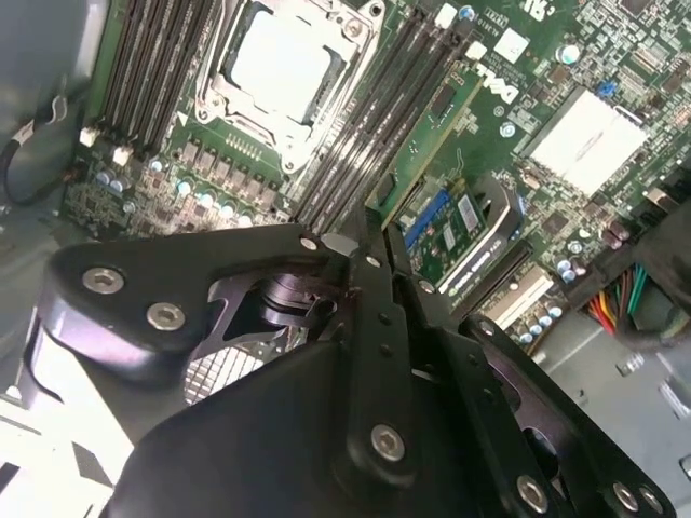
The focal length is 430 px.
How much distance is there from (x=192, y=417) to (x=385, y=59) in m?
0.204

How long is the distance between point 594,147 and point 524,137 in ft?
0.116

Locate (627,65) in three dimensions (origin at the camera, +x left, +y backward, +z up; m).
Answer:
(-0.142, -0.212, 0.096)

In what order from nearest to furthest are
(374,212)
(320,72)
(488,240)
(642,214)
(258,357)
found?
1. (374,212)
2. (488,240)
3. (320,72)
4. (642,214)
5. (258,357)

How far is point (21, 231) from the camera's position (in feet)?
0.749

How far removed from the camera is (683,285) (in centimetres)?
19.8

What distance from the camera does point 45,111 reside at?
0.222m

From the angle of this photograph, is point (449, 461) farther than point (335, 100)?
No

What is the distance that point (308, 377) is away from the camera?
3.16 inches

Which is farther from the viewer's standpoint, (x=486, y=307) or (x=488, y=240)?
(x=486, y=307)

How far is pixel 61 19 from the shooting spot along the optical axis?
0.200 m

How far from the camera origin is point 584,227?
257 millimetres

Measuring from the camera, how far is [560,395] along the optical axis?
0.108 m

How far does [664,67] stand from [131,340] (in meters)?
0.264

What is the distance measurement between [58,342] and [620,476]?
0.363 ft

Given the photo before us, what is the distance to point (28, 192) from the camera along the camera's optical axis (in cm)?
23.4

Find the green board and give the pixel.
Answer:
(437,135)

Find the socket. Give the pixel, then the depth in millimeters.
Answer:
(283, 60), 219 millimeters

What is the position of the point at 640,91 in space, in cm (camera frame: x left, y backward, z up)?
(-15.2, -21.7, 8.4)
